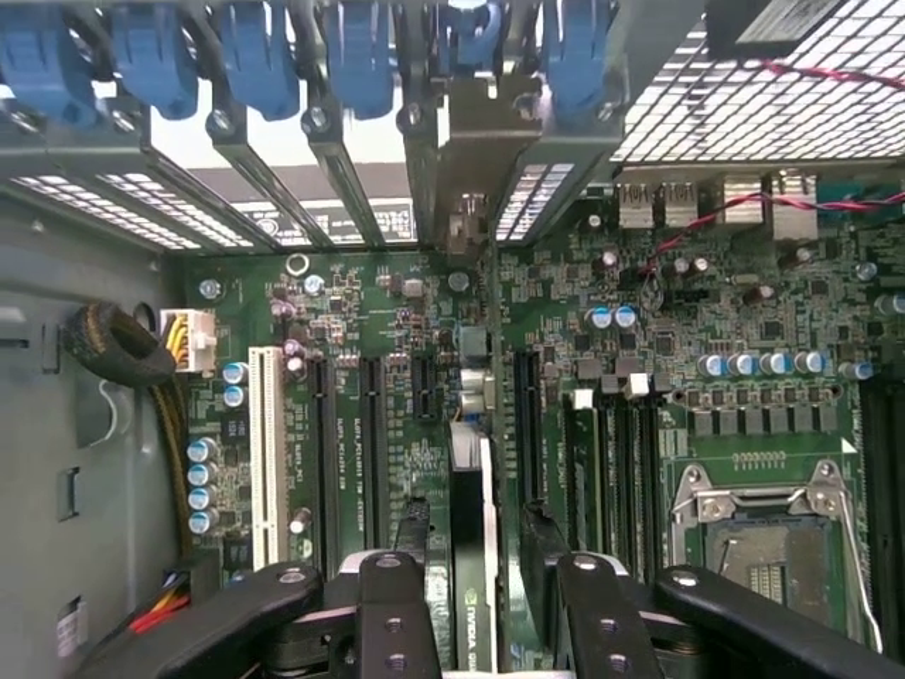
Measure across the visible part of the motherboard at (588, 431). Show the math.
True span ~ 27.3 cm
Opposite edges: (194, 439), (861, 427)
Span in pixels = sqrt((861 - 194)**2 + (439 - 427)**2) = 667 px
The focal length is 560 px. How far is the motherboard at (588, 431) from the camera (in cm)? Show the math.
Depth = focal length * true span / span in pixels = 560 * 27.3 / 667 = 22.9 cm
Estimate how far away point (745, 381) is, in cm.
22.8
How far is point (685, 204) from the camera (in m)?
0.214
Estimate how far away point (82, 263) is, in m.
0.170
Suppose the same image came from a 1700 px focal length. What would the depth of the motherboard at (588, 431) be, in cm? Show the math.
Depth = focal length * true span / span in pixels = 1700 * 27.3 / 667 = 69.6 cm
